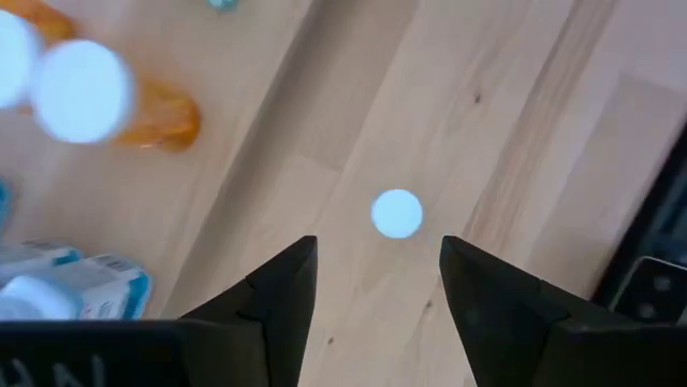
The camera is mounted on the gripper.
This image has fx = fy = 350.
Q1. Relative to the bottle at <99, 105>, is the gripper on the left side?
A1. no

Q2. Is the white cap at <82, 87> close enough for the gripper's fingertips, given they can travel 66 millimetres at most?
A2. no

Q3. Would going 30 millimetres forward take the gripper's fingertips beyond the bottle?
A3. no

